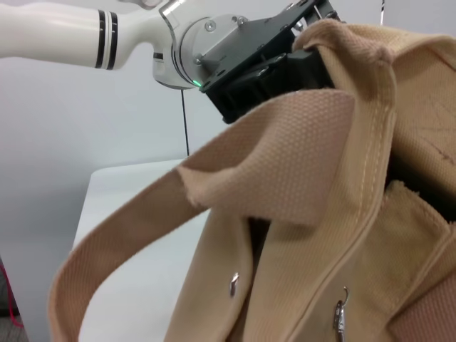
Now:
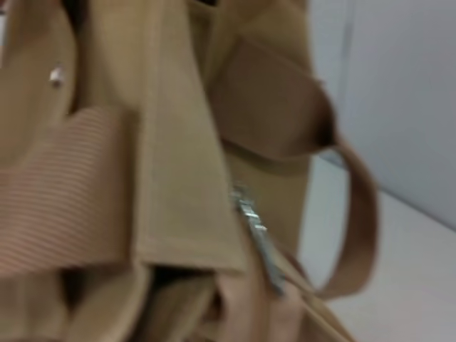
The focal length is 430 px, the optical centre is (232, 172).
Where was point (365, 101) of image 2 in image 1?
out of view
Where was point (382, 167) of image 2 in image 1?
out of view
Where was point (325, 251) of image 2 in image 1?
out of view
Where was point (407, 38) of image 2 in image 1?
out of view
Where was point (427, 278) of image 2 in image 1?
out of view
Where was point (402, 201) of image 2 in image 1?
out of view
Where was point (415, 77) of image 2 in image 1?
out of view
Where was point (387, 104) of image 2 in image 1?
out of view
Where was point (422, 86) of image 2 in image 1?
out of view
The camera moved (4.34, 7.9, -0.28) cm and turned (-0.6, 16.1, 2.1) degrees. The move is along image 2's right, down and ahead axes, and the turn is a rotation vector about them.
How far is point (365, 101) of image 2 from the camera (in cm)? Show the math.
In image 1: out of view, so can't triangulate
Depth by eye ≈ 63.3 cm
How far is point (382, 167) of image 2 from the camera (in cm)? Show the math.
In image 1: out of view, so can't triangulate
Depth by eye ≈ 63.4 cm
